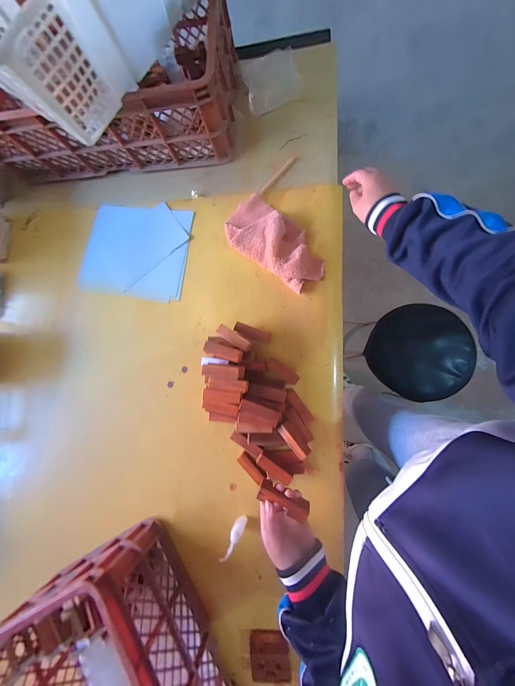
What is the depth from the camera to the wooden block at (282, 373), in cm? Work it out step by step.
Edge pixels: (265, 362), (298, 380)
Real size parallel to the image plane ≈ 8.4 cm
Size in the image = √((298 - 265)² + (380 - 362)²) = 38 px
Focal length ≈ 250 px
Depth = focal length · real size / size in the image = 250 · 8.4 / 38 = 55.3 cm
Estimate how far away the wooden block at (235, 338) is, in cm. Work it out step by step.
Edge pixels: (218, 327), (250, 349)
Real size parallel to the image plane ≈ 8.1 cm
Size in the image = √((250 - 218)² + (349 - 327)²) = 39 px
Depth = focal length · real size / size in the image = 250 · 8.1 / 39 = 51.9 cm
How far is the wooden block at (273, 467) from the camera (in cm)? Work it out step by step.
Edge pixels: (256, 457), (290, 483)
Real size parallel to the image plane ≈ 8.7 cm
Size in the image = √((290 - 256)² + (483 - 457)²) = 43 px
Depth = focal length · real size / size in the image = 250 · 8.7 / 43 = 50.6 cm
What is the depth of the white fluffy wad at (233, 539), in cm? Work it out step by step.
Edge pixels: (244, 515), (223, 562)
Real size parallel to the image plane ≈ 10.1 cm
Size in the image = √((244 - 223)² + (562 - 515)²) = 51 px
Depth = focal length · real size / size in the image = 250 · 10.1 / 51 = 49.5 cm
